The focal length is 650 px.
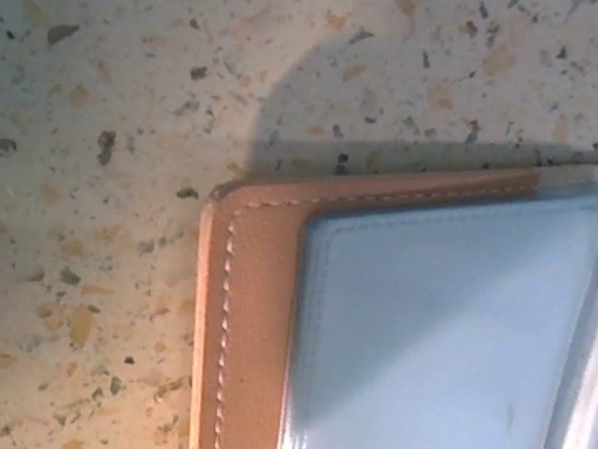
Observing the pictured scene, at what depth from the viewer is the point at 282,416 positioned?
0.336 ft

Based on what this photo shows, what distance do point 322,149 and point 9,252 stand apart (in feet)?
0.15

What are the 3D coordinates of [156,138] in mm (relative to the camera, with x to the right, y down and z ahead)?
(-19, -11, 84)

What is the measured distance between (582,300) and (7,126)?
0.336ft

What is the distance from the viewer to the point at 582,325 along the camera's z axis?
0.13 metres

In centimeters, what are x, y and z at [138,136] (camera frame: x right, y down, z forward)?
(-2.1, -1.1, 8.2)

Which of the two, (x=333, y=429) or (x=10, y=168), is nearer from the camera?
(x=10, y=168)

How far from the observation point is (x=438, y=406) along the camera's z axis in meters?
0.11

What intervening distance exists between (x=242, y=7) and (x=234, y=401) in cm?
5.7

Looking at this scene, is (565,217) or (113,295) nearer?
(113,295)

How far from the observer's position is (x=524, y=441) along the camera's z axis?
0.13 meters

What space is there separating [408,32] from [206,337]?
5.3cm

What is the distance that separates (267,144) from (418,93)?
1.01 inches

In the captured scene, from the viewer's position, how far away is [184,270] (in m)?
0.09

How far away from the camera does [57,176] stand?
0.259 feet

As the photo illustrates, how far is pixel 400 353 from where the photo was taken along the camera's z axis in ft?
0.34

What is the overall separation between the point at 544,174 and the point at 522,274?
0.02m

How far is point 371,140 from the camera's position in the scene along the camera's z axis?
0.10 metres

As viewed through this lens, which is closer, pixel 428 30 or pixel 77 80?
pixel 77 80

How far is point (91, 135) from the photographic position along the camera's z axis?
79 mm

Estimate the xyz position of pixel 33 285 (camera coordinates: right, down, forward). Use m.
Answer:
(-0.035, 0.008, 0.081)
